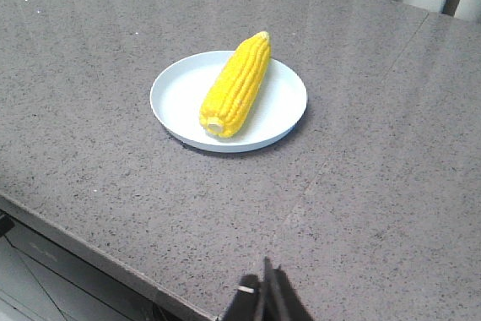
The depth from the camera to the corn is 47 cm.
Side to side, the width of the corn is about 5 cm.
